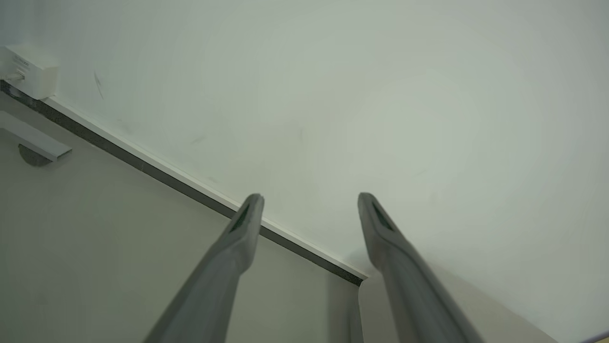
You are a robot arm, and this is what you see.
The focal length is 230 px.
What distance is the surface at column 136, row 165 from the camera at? Approx. 64.4 cm.
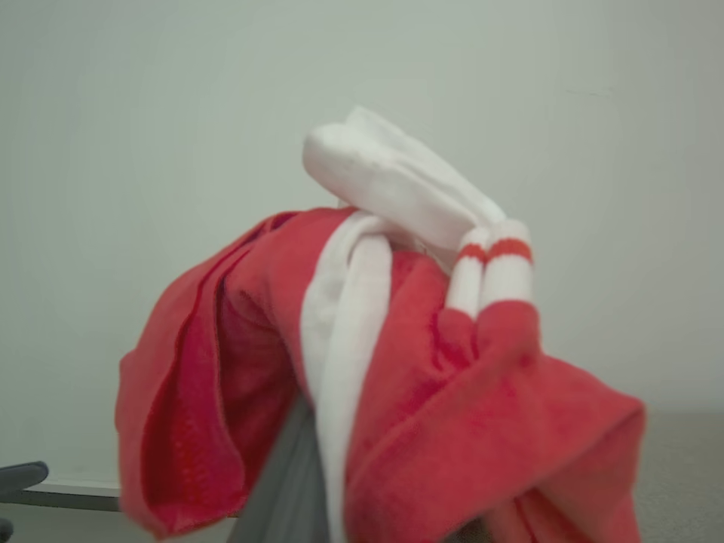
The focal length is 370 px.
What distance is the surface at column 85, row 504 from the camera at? Approx. 72.5 cm.
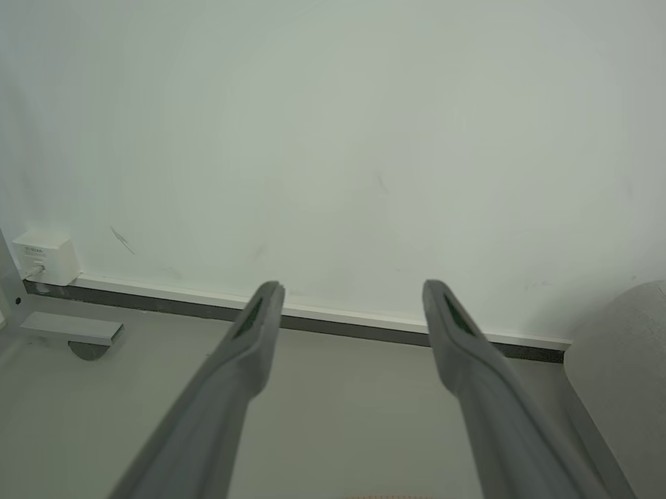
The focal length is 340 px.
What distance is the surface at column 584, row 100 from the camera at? Approx. 50.7 cm.
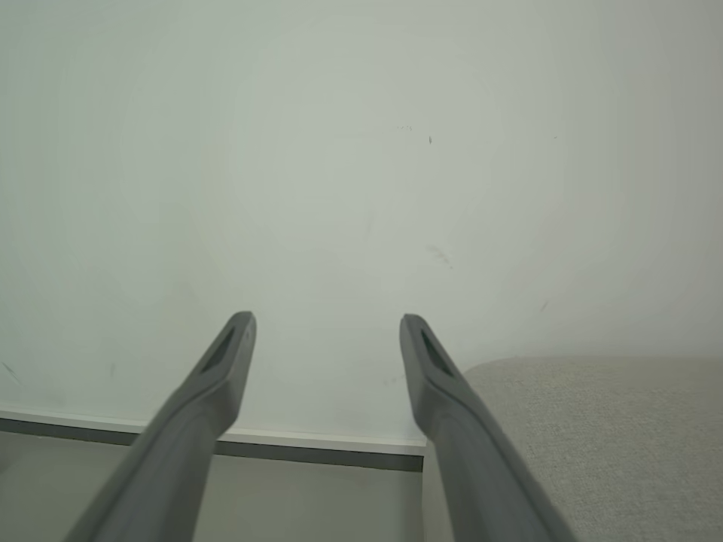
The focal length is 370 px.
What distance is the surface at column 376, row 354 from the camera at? Approx. 63.2 cm.
